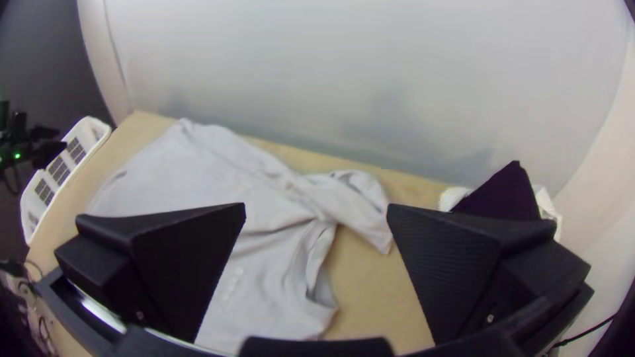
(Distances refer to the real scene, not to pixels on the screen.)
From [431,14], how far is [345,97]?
0.27 meters

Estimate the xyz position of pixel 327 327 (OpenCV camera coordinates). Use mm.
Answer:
(13, 233, 234)

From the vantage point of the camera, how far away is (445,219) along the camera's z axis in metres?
0.06

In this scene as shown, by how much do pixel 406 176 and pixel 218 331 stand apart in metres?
0.43

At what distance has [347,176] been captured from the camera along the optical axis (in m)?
0.39

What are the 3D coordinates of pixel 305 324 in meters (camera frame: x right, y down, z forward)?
(-0.016, 0.221, 0.227)

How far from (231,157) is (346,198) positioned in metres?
0.27

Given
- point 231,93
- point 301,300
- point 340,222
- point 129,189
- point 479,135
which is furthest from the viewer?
point 231,93

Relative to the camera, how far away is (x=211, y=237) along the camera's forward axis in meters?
0.07

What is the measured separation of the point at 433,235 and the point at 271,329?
0.28 m

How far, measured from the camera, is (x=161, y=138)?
509 mm

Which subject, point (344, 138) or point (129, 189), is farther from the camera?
point (344, 138)

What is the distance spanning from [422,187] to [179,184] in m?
0.49

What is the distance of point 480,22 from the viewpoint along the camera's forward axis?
0.973 ft

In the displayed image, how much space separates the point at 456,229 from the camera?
5.5cm

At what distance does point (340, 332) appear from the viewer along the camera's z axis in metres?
0.23

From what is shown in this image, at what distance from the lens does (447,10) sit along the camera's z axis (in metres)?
0.31

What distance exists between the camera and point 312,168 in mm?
445

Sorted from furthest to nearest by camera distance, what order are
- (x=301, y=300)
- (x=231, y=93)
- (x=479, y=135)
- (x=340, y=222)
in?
(x=231, y=93), (x=479, y=135), (x=340, y=222), (x=301, y=300)

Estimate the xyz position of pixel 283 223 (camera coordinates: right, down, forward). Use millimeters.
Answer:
(-56, 118, 355)

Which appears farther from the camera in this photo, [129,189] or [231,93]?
[231,93]

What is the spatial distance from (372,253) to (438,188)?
0.20m

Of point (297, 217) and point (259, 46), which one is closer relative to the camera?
point (297, 217)
